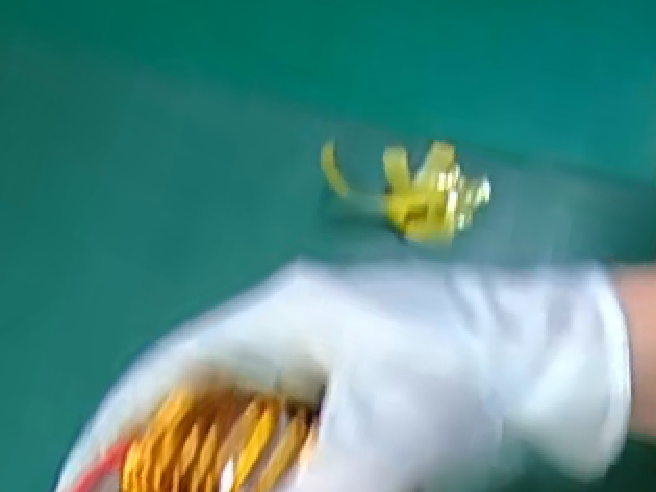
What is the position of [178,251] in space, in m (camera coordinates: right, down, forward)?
(-0.067, 0.002, 0.538)

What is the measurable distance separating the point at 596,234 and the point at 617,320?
15.6cm

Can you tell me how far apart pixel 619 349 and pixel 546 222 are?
162 mm

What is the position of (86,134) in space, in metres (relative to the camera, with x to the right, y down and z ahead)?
(-0.108, -0.050, 0.538)

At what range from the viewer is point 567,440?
351 mm

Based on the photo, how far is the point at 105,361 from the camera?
550 mm

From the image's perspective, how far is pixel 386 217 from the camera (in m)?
0.509

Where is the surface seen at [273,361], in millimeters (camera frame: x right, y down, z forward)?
(-15, 32, 330)

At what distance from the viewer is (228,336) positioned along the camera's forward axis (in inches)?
13.05

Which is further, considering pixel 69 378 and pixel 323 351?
pixel 69 378

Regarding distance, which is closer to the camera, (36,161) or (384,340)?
(384,340)

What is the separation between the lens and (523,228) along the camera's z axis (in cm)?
51.3

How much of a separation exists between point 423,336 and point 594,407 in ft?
0.193

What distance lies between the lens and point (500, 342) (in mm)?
345

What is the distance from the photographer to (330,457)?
30.3cm

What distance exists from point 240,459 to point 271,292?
5.2 centimetres

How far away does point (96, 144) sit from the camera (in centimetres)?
53.8

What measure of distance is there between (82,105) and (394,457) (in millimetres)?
290

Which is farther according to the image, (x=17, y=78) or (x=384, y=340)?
(x=17, y=78)

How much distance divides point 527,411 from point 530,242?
0.179 m

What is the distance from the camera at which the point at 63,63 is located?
1.797 feet
